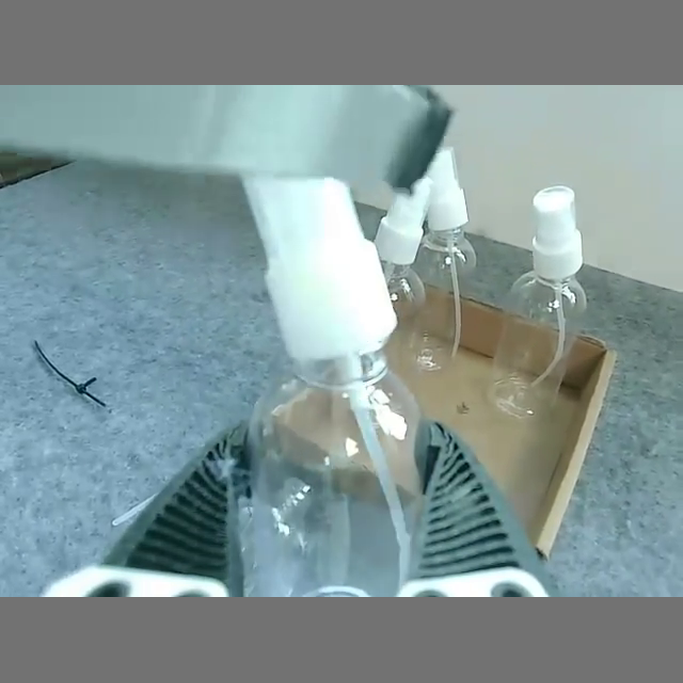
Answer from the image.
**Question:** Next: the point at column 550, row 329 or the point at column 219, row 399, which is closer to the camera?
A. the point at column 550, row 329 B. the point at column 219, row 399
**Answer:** A

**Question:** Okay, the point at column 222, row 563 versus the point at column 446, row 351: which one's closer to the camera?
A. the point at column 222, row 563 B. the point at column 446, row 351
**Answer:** A

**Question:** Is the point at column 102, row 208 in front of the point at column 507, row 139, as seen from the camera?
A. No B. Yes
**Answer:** A

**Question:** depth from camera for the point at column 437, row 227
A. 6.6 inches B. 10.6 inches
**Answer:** B

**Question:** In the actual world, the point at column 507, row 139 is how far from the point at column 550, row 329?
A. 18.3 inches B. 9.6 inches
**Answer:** B

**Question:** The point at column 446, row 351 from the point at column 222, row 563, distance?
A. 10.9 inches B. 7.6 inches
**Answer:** A

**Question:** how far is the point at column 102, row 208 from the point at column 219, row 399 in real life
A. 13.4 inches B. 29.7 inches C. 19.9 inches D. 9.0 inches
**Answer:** A

